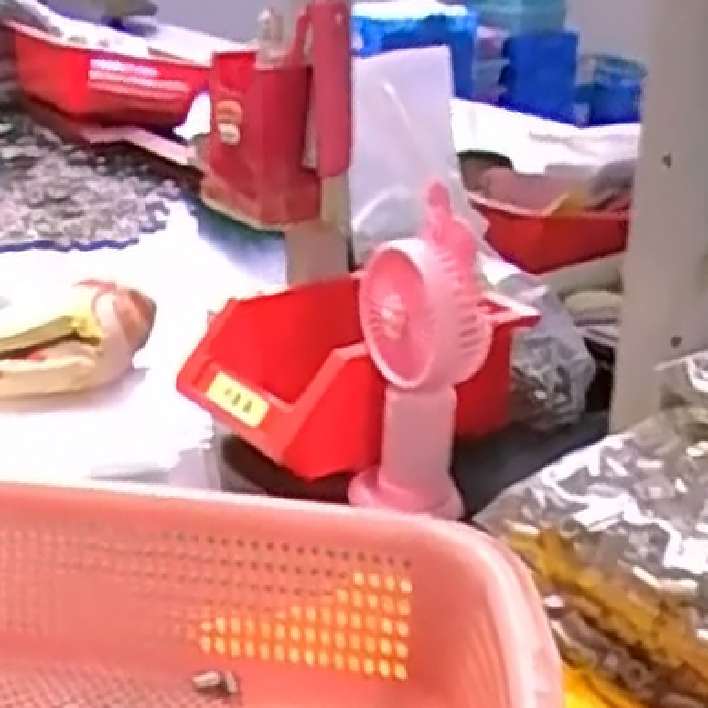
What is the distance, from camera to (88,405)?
78.7 cm

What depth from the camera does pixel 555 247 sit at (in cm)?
105.8

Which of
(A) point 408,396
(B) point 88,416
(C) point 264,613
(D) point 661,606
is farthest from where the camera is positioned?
(B) point 88,416

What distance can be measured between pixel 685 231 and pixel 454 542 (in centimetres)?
17.6

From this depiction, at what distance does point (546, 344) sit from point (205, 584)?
360mm

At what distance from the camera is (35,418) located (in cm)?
77.5

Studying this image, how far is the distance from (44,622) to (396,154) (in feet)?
1.901

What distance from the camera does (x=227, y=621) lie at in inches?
20.34

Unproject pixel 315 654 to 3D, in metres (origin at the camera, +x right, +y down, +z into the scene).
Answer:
(-0.016, 0.121, 0.514)

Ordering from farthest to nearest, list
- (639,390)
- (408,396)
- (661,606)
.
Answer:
1. (408,396)
2. (639,390)
3. (661,606)

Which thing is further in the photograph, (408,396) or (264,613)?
(408,396)

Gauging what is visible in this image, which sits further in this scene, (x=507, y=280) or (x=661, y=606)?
(x=507, y=280)

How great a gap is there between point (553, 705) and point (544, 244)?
27.05 inches

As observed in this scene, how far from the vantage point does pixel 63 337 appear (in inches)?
30.23

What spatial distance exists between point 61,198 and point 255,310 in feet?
2.058

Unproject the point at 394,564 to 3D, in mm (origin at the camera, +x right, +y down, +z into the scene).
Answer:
(15, 82, 498)

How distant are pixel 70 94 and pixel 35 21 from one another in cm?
14.5

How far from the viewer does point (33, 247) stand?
1.144 m

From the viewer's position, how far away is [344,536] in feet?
1.637

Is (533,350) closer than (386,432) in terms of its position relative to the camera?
No

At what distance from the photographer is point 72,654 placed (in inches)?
20.65

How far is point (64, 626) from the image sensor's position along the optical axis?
0.523 m

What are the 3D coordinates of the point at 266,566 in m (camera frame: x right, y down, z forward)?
(-0.036, 0.085, 0.508)
